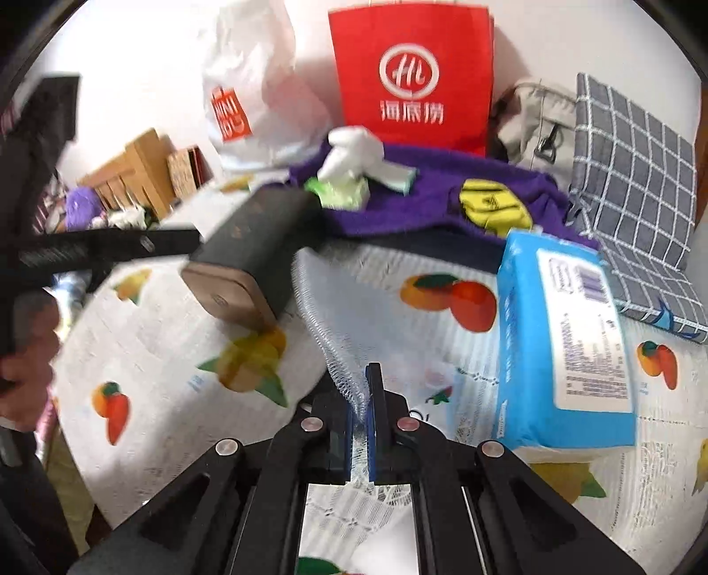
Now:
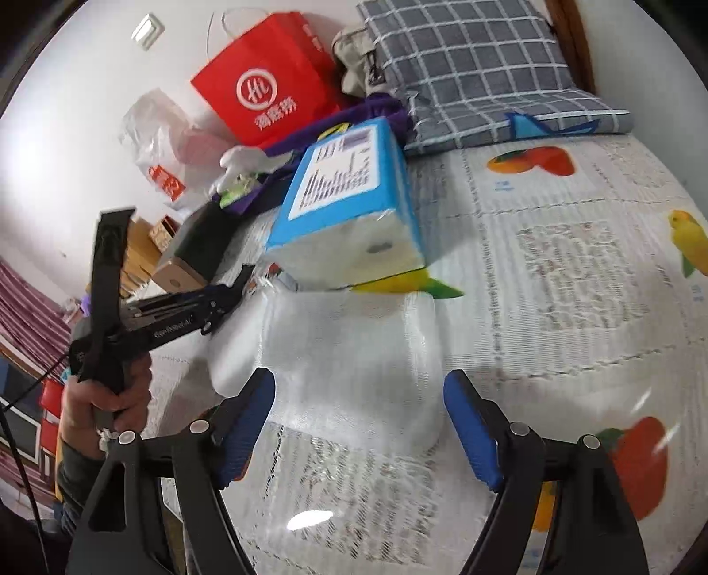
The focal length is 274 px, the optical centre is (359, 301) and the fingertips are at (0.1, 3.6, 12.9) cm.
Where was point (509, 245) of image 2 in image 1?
[636, 456]
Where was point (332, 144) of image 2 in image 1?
[565, 269]
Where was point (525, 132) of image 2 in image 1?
[660, 323]
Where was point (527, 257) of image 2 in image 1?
[642, 470]
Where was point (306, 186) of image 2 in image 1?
[563, 347]
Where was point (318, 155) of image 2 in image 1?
[551, 275]
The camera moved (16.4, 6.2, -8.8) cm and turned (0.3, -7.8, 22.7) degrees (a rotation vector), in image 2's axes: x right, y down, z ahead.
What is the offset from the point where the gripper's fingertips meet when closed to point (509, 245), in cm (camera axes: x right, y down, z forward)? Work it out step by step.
Same point in image 1: (636, 456)
Lens distortion: too large to triangulate
Estimated depth ≈ 15.2 cm
Right of the camera ≈ 9.5 cm
Down from the camera ≈ -3.5 cm
From the fingertips = (right, down, depth) − fingertips = (9.5, -3.5, 15.2) − (0.1, 3.6, 12.9) = (9.4, -7.1, 2.3) cm
Would closing now pinch that exact spot? no
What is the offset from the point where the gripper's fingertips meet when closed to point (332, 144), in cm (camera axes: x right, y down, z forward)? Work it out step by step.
Same point in image 1: (565, 269)
Lens distortion: too large to triangulate
Estimated depth ≈ 21.7 cm
Right of the camera ≈ -2.4 cm
Down from the camera ≈ -14.1 cm
From the fingertips = (right, down, depth) − fingertips = (-2.4, -14.1, 21.7) − (0.1, 3.6, 12.9) = (-2.5, -17.7, 8.8) cm
Would closing now pinch that exact spot? no
